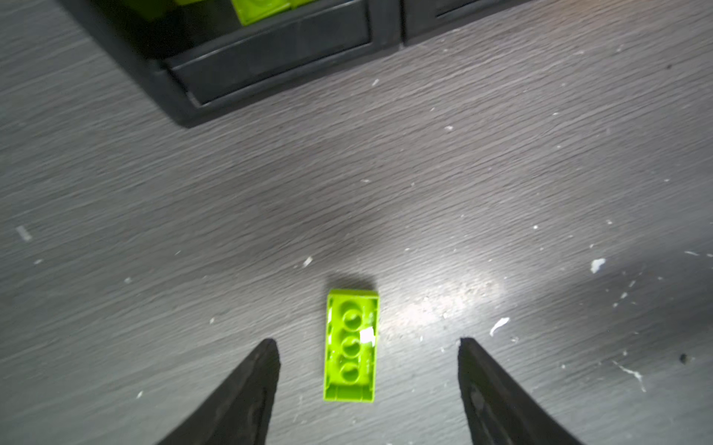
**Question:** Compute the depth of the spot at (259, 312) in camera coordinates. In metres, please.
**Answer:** Roughly 0.164 m

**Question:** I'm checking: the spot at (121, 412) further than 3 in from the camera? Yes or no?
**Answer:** Yes

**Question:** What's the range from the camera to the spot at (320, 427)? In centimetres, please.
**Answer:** Roughly 17.1 cm

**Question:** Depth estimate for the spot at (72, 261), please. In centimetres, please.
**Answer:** Roughly 15.8 cm

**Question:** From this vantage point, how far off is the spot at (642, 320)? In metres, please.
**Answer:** Roughly 0.171 m

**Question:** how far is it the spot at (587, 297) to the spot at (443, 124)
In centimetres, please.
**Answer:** Roughly 14.7 cm

